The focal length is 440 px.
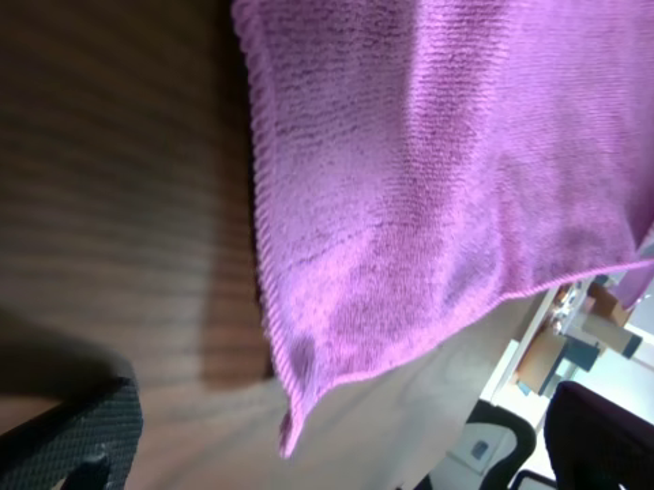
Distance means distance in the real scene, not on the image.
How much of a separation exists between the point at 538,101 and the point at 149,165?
0.566ft

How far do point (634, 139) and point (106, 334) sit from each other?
0.858 ft

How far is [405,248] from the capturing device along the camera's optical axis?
16.1 cm

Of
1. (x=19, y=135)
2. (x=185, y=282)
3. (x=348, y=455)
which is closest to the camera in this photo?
(x=19, y=135)

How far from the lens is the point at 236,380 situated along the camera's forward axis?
0.465 feet

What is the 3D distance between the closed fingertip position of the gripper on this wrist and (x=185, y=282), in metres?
0.044

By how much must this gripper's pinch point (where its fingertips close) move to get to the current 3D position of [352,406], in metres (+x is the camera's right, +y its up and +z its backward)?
(0.013, -0.056, -0.150)

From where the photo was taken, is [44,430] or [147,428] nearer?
[44,430]

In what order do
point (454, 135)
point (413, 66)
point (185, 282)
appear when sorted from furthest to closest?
point (454, 135), point (413, 66), point (185, 282)

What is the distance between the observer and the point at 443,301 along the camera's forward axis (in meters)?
0.184

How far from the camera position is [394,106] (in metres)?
0.131

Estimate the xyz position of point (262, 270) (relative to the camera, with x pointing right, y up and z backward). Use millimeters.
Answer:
(-17, -7, -117)

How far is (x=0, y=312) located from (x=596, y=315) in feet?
6.023

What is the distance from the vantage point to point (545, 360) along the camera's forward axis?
1.168 m

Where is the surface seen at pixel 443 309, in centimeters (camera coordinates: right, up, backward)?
(4.9, -2.7, -18.6)

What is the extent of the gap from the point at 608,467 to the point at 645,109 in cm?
22.5

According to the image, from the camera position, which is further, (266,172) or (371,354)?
(371,354)

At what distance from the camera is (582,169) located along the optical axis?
22.1cm

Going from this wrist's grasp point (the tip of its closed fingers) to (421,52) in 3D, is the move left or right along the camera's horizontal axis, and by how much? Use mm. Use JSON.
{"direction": "right", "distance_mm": 26}

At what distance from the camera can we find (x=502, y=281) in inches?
8.46

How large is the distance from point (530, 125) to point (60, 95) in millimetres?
185

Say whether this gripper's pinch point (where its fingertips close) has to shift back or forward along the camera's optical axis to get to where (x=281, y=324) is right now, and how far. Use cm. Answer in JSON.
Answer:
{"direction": "forward", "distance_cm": 3.4}

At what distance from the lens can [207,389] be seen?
0.430 ft

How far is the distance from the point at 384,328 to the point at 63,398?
10.7cm

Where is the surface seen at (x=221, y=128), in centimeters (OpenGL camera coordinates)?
(-2.1, 2.4, -9.1)

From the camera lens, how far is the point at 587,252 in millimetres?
229
